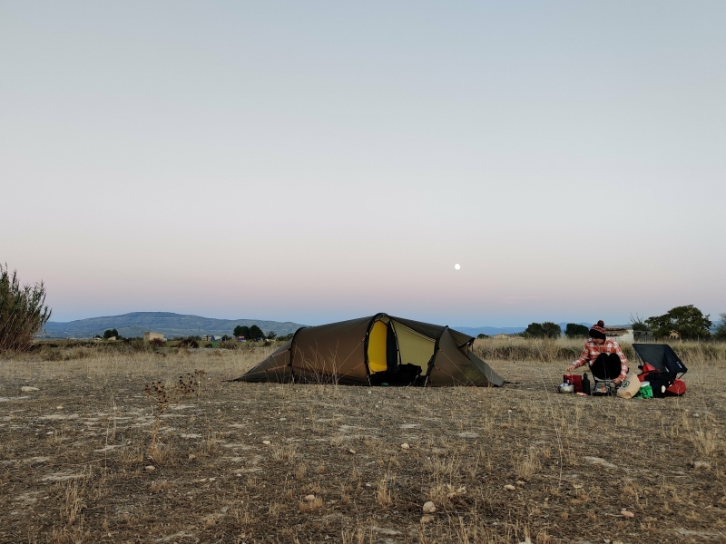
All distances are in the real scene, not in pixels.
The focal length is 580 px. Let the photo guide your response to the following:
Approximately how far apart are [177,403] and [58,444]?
2991mm

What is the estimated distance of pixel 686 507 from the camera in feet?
15.6

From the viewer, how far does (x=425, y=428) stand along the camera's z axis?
787 cm

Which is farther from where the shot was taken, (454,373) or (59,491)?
(454,373)

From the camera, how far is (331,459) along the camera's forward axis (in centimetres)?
620

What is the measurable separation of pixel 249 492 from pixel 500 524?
218cm

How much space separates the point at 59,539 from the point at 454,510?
2.97m

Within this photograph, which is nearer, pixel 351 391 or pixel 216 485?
pixel 216 485

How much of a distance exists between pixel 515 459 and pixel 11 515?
4.68m

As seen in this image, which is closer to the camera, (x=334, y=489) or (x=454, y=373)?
(x=334, y=489)

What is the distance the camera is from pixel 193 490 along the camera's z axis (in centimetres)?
516

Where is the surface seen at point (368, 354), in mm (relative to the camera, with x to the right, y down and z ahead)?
(148, 2068, 14523)

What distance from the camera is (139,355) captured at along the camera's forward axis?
22.3m

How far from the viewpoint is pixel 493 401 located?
1047 centimetres

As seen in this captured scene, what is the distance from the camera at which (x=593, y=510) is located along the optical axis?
4.68 meters

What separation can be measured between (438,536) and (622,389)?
814 cm

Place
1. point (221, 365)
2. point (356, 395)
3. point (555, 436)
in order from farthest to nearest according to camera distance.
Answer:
point (221, 365), point (356, 395), point (555, 436)

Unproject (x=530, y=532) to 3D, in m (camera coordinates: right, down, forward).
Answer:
(1.23, 1.92, 4.25)

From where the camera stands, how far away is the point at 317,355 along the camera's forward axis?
13.3 metres

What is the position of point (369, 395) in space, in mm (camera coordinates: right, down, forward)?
(132, 2407, 11211)

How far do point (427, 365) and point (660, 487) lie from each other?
27.2 feet

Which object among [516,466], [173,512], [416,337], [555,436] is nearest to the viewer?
[173,512]

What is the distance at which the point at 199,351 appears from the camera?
87.3 ft
